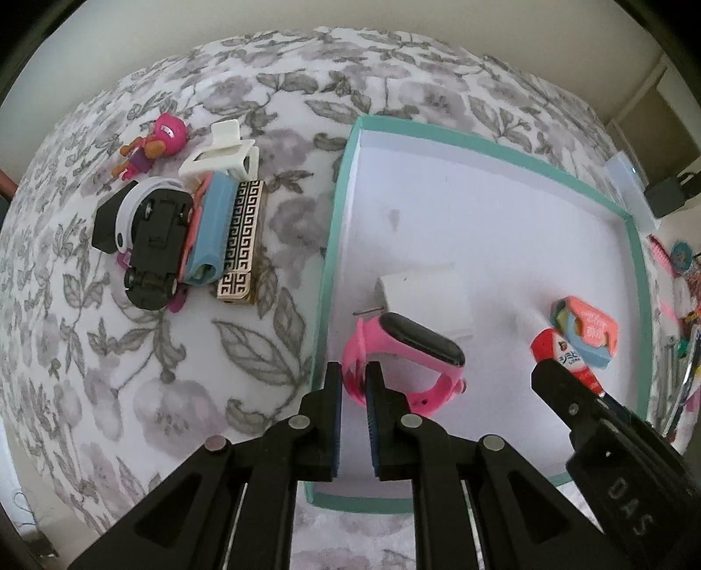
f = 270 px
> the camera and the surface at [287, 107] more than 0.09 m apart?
Yep
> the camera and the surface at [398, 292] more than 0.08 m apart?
Yep
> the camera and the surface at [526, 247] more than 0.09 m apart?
Yep
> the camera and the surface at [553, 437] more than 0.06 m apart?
Yep
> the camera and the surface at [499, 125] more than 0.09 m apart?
Yep
